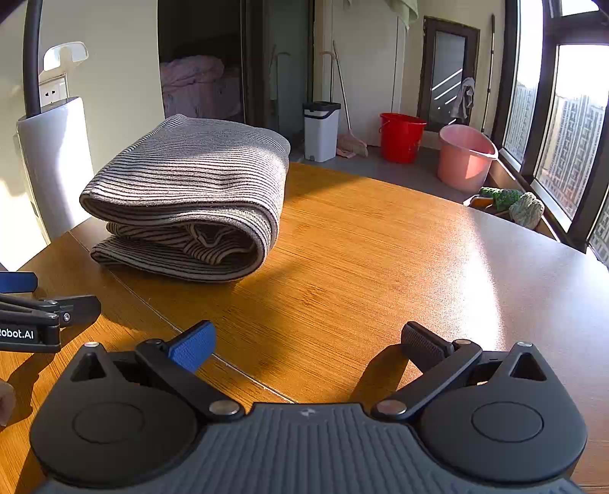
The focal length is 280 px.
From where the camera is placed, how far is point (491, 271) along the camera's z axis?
20.3cm

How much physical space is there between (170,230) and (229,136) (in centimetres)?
11.9

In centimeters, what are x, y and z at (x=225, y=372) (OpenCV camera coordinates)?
(-4.4, 6.0, 13.9)

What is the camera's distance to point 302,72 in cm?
187.5

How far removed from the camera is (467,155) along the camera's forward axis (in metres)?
1.434

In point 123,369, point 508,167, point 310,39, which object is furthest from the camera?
point 310,39

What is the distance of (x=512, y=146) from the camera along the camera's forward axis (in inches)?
60.27

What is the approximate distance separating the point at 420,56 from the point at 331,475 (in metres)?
2.395

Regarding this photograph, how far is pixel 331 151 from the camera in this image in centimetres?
186.5

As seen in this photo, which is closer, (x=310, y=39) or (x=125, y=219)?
(x=125, y=219)

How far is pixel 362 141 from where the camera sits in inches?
82.37

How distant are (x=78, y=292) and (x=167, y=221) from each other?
0.359ft

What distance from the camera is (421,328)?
115 mm

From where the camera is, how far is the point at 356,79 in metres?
1.829

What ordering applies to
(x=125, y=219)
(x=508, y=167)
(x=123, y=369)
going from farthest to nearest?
(x=508, y=167) > (x=125, y=219) > (x=123, y=369)

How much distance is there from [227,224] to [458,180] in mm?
1775

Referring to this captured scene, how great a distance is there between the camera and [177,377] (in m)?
0.066

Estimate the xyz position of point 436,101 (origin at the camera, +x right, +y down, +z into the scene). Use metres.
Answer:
(0.998, -1.228, 1.812)

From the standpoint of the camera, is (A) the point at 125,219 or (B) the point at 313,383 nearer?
(B) the point at 313,383

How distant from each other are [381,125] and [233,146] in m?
1.892

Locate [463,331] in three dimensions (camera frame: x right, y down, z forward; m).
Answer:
(0.099, 0.047, 0.158)

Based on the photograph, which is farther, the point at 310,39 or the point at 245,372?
the point at 310,39

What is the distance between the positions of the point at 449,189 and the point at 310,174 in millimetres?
1563
